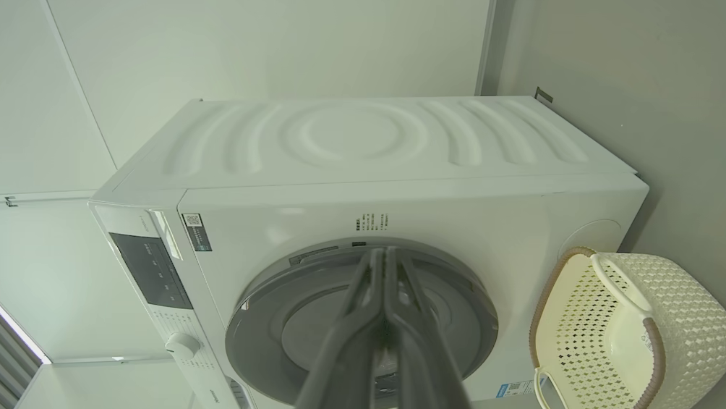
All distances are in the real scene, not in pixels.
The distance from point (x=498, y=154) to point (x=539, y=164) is 6.4 cm.
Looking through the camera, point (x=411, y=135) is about 62.6 cm away.
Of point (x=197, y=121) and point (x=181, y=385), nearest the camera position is point (x=197, y=121).
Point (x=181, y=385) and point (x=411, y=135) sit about 141.8 cm from each other.
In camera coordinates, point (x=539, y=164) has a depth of 54.6 cm.
